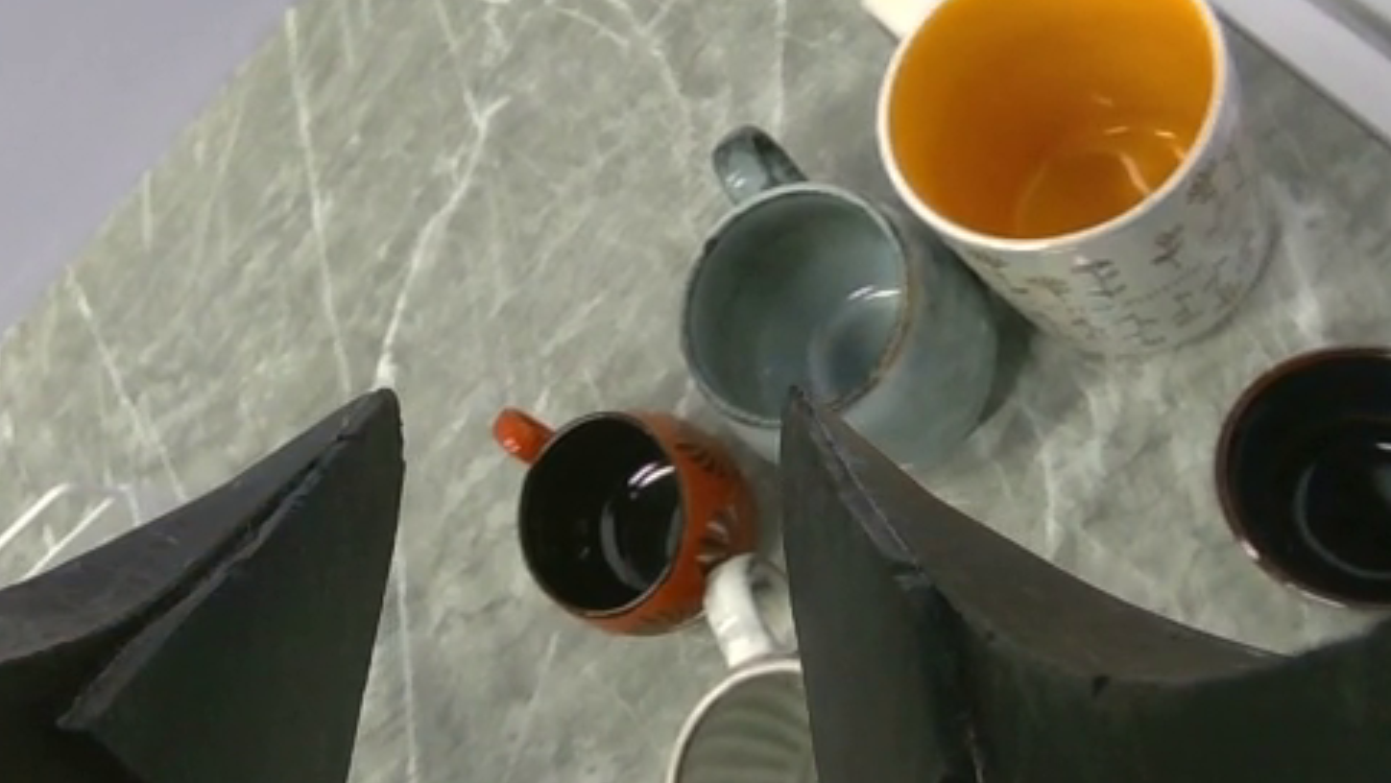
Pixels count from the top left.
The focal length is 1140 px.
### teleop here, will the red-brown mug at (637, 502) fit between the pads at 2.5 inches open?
No

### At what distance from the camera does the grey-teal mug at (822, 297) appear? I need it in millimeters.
Roughly 424 millimeters from the viewpoint.

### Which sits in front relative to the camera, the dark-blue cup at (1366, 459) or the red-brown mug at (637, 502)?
It looks like the dark-blue cup is nearer.

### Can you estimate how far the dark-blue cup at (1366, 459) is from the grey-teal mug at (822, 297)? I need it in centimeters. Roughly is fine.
Around 18 centimeters.

